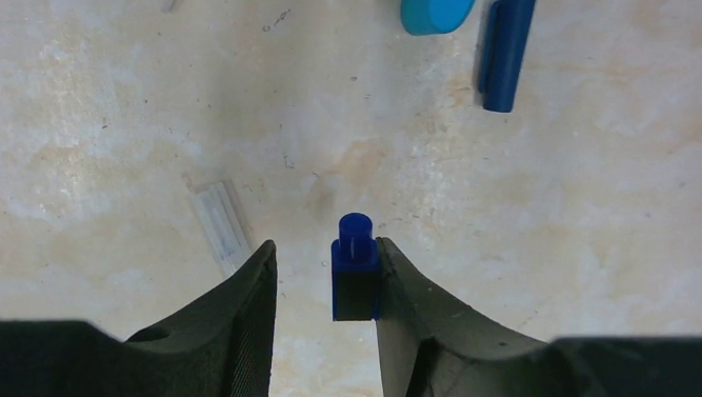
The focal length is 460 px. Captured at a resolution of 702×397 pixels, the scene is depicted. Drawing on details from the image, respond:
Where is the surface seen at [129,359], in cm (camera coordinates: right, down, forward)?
(-1.9, 1.4, 3.9)

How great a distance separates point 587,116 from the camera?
18.5 cm

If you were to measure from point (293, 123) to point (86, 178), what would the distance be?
0.082 m

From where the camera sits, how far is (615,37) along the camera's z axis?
0.176 meters

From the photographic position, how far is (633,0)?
0.172 metres

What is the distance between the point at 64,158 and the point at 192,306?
11.2 centimetres

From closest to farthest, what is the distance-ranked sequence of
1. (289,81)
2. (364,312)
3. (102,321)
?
(364,312)
(289,81)
(102,321)

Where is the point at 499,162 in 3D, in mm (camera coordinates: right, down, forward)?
(60, -15, 187)

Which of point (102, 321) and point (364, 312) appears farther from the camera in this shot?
point (102, 321)

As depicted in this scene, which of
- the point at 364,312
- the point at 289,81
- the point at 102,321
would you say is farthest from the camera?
the point at 102,321

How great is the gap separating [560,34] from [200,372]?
0.577 ft

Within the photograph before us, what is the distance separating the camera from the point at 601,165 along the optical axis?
19.3 centimetres

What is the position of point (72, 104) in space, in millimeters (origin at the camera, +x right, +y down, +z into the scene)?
(-101, -34, 158)

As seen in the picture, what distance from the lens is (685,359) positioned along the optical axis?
3.5 centimetres

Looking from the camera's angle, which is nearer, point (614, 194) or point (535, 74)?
point (535, 74)

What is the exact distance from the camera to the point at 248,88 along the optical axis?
0.541ft

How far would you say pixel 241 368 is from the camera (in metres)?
0.073

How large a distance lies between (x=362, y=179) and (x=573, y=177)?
89mm

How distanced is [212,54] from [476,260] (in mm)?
137

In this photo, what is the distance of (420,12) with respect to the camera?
0.143 m

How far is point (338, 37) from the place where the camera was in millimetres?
163

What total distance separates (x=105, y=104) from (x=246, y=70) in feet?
0.174
